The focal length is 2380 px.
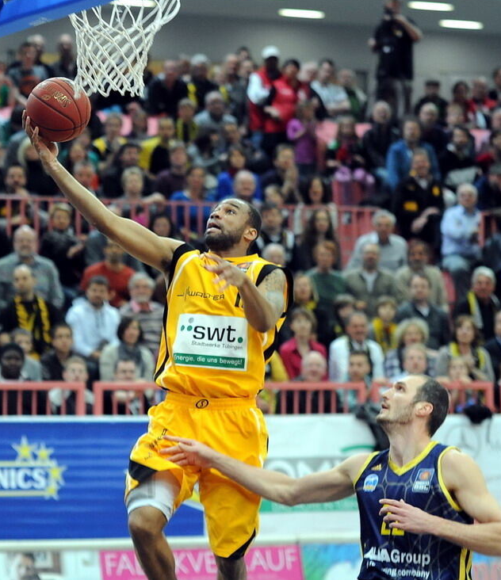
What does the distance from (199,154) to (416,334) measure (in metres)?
7.65

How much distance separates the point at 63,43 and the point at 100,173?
166 inches

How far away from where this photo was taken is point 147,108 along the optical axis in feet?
120

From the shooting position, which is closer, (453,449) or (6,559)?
(453,449)

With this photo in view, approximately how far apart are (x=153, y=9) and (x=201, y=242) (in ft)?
40.3

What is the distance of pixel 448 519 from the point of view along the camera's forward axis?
11541 millimetres

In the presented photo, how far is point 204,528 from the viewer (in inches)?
854

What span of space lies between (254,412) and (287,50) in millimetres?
39798

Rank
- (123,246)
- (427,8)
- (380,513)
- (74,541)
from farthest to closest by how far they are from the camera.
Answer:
(427,8), (74,541), (123,246), (380,513)

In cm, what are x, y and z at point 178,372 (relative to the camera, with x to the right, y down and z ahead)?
(-41, 47, 1344)

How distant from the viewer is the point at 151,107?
119ft

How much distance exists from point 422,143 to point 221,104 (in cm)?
315

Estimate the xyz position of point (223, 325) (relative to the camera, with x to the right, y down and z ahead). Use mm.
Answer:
(-154, 199, 13422)

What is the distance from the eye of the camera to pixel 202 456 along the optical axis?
40.1ft

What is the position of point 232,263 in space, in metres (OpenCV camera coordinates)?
(-0.10, -0.15, 13.68)

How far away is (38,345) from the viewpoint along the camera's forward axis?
24787mm

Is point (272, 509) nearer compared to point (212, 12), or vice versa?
point (272, 509)

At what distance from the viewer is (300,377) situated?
951 inches

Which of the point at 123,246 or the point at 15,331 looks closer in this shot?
the point at 123,246

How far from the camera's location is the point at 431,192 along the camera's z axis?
32535mm

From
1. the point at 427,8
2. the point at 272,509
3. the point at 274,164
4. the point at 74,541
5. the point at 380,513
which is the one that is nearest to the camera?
the point at 380,513

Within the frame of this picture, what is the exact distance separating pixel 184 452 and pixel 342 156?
22.7 m

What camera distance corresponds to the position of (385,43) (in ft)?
128
